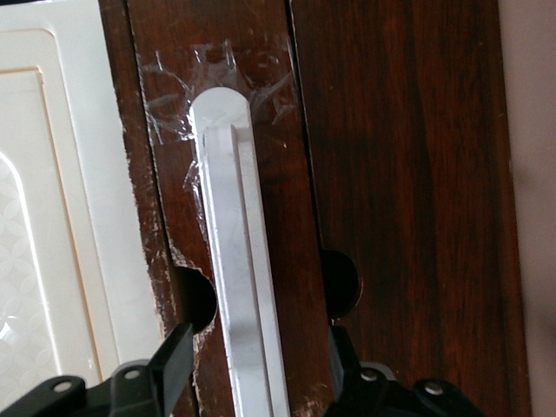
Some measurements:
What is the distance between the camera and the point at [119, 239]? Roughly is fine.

about 19 cm

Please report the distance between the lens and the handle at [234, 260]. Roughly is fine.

about 16 cm

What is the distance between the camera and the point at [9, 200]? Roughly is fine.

about 19 cm

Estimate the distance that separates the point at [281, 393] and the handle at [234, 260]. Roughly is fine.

about 8 cm

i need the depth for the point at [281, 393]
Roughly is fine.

about 18 cm

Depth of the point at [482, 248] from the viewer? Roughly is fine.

about 19 cm

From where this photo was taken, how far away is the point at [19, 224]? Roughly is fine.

about 19 cm

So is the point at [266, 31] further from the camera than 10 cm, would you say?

yes

